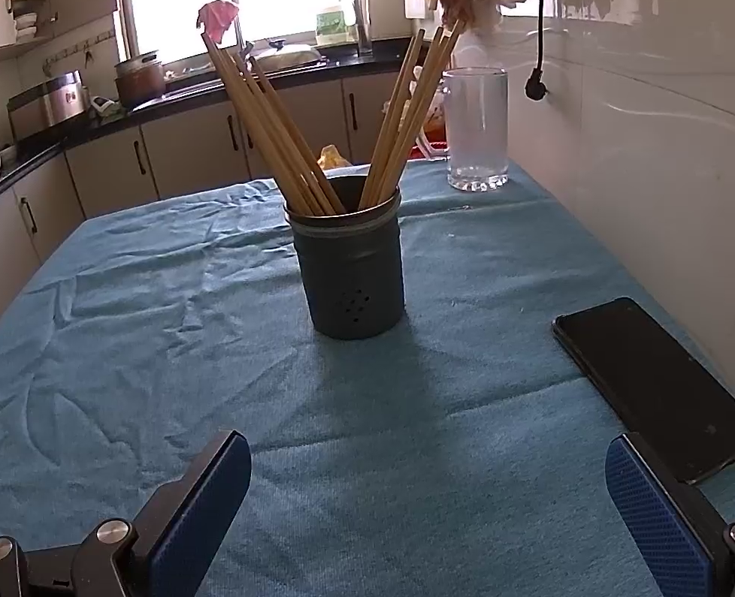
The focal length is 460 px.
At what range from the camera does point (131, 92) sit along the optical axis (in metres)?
1.645

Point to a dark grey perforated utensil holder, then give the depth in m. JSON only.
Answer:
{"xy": [348, 271], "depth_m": 0.309}

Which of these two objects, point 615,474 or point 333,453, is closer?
point 615,474

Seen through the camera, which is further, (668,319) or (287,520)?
(668,319)

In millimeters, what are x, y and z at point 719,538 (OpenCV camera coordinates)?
(63, 45, 57)

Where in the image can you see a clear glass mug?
(476,128)

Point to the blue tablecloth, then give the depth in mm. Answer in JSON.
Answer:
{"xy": [406, 462], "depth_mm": 245}

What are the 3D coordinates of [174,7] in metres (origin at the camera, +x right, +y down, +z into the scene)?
(-0.950, -1.348, 1.713)

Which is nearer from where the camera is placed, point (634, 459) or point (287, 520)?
point (634, 459)

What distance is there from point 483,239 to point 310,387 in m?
0.242

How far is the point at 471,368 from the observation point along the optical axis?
301 millimetres

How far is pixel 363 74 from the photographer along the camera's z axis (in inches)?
55.87

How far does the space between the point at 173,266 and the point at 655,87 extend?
0.583 metres

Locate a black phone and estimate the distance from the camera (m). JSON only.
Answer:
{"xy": [658, 387], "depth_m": 0.244}

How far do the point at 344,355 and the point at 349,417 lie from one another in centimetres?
6.0

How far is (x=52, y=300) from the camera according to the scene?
0.461 meters

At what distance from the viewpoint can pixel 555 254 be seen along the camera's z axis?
1.338 feet

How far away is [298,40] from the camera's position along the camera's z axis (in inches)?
72.68

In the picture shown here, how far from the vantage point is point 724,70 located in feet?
0.976

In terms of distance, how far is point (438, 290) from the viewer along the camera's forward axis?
38.3 centimetres

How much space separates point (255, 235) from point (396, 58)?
1.239 metres
